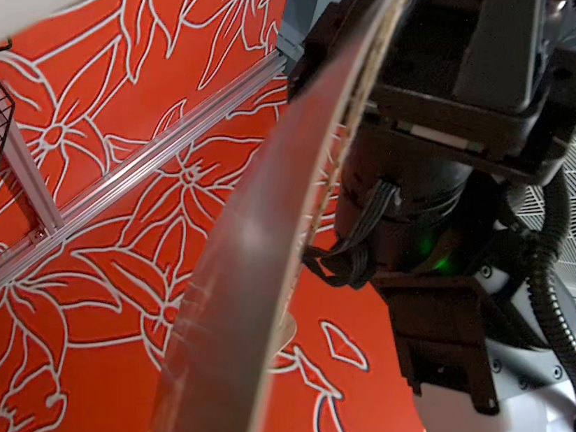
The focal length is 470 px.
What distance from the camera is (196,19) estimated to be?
0.718 metres

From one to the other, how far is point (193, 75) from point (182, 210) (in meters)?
0.219

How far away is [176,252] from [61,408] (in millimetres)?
297

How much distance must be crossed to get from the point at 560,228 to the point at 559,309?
43 millimetres

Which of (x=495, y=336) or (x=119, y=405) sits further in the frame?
(x=119, y=405)

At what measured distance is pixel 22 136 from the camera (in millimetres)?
532

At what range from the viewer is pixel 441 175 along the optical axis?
22.2 cm

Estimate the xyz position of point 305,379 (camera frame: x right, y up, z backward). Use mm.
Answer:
(19, -228, -731)

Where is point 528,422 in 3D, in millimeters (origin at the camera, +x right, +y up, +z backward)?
(109, -94, -268)

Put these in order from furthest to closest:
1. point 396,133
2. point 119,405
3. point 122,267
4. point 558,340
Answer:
point 122,267 > point 119,405 > point 558,340 > point 396,133

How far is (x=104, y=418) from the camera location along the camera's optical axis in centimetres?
64.0

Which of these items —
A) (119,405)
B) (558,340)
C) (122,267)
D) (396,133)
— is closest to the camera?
(396,133)

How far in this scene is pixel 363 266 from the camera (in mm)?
272

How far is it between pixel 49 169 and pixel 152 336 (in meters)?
0.292

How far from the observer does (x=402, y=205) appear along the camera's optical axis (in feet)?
0.769

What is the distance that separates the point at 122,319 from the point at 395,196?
59.0cm

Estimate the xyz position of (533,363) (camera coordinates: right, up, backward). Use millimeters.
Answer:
(113, -69, -274)

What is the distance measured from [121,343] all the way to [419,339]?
531 millimetres

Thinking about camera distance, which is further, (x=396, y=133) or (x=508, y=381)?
(x=508, y=381)

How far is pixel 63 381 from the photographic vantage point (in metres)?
0.647

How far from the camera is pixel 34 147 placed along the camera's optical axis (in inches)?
23.34

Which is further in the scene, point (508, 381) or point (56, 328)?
point (56, 328)

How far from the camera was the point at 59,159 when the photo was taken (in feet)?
2.149
